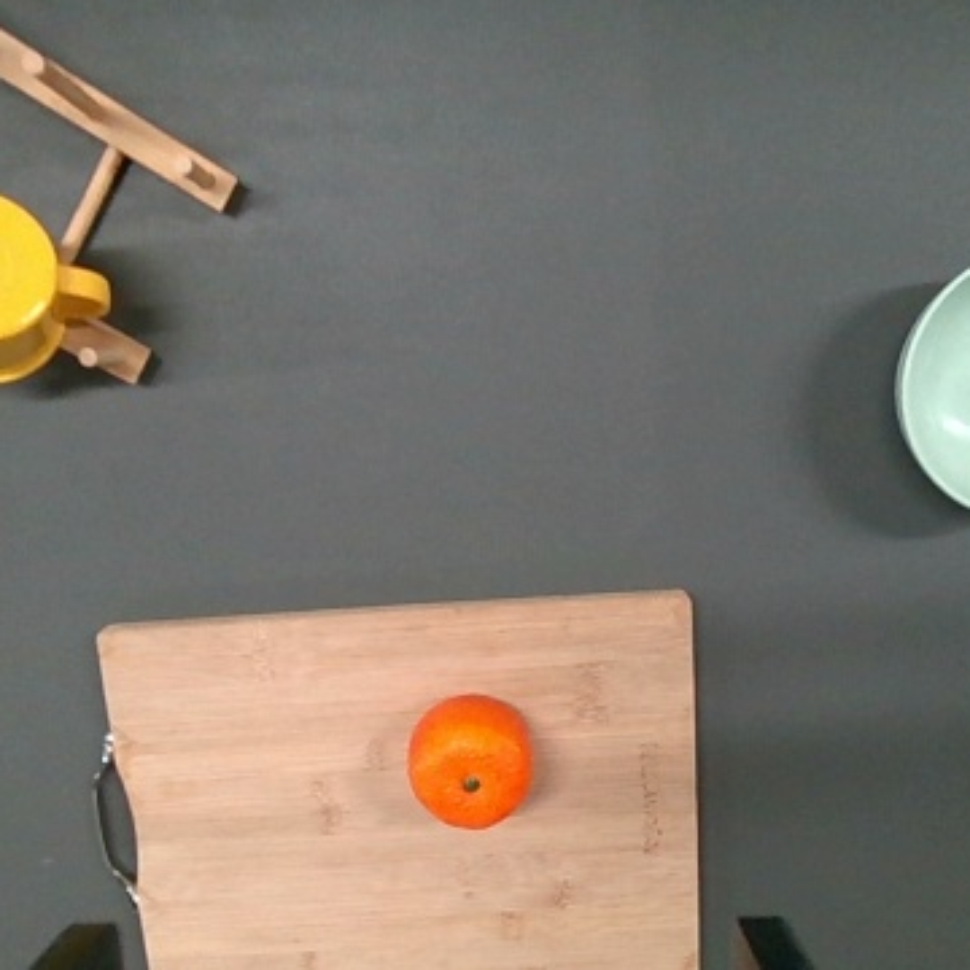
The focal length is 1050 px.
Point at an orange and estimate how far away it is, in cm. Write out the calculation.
Location: (470, 750)
Edge pixels: (470, 693), (470, 828)
Size in the image = 828 − 693 = 135 px
Physical size ≈ 7.2 cm
Depth = focal length × physical size / size in the image = 1050 × 7.2 / 135 = 56.0 cm
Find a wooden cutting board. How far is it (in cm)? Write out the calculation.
Location: (303, 879)
Edge pixels: (134, 816), (694, 785)
Size in the image = √((694 − 134)² + (816 − 785)²) = 561 px
Physical size ≈ 32.4 cm
Depth = focal length × physical size / size in the image = 1050 × 32.4 / 561 = 60.6 cm
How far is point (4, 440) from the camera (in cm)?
57.0
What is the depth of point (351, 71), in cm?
53.0
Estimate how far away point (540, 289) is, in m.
0.552
